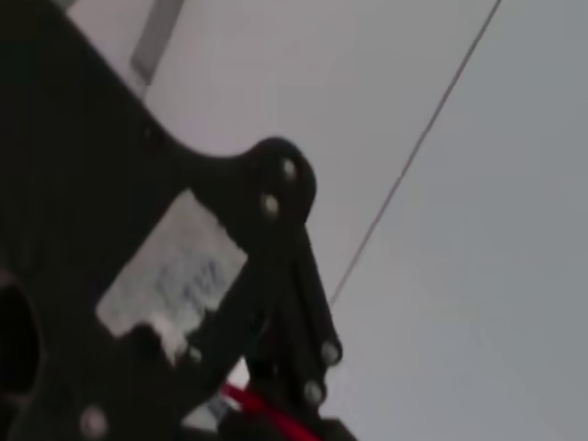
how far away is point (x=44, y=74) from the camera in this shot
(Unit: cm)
around 13.6cm

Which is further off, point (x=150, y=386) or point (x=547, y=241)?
point (x=547, y=241)

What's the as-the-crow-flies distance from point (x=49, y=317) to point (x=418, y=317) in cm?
around 37.5cm

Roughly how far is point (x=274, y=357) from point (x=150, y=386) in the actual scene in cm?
around 3.4cm

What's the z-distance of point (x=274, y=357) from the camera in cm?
around 16.9cm

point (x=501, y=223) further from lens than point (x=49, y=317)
yes

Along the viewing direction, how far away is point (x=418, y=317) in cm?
around 49.0cm

